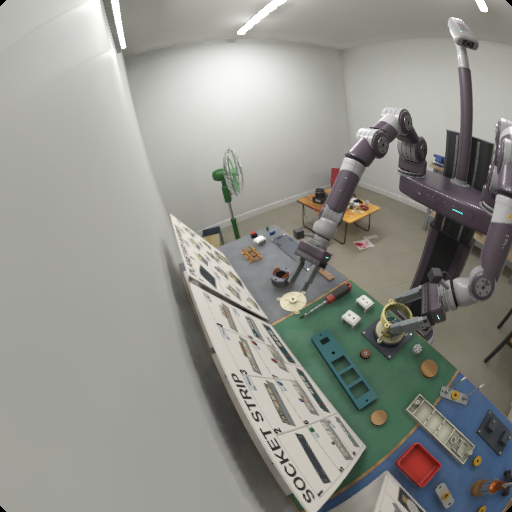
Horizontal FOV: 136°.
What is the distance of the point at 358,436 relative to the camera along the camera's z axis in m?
0.310

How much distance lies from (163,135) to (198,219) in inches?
47.61

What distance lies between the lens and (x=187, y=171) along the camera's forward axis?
96.15 inches

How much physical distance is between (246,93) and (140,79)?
1339 mm

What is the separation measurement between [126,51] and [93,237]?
269.0 centimetres

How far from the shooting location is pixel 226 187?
1.818 metres

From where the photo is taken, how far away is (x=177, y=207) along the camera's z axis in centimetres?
260.6

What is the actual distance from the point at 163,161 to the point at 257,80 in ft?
5.345

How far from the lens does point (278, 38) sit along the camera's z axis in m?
1.855

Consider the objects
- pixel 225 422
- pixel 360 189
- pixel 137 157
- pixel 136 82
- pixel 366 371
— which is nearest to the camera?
pixel 225 422

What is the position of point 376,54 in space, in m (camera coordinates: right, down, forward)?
(1.784, -2.983, 1.821)

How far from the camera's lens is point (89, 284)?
0.368 ft

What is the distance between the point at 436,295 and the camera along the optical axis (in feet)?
1.128

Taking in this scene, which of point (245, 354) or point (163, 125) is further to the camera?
point (163, 125)

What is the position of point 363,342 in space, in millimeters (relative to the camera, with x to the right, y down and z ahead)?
(290, 233, 500)

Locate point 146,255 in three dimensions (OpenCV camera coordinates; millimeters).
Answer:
(-192, -1, 345)

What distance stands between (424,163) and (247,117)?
2.454 metres

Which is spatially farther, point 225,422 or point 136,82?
point 136,82

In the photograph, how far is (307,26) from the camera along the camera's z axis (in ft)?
4.801

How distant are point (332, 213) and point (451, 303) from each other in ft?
1.288

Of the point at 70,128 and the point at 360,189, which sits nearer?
the point at 70,128

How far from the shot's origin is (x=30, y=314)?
4.9 cm

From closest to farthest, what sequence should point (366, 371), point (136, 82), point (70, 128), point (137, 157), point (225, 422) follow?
point (70, 128)
point (225, 422)
point (366, 371)
point (137, 157)
point (136, 82)
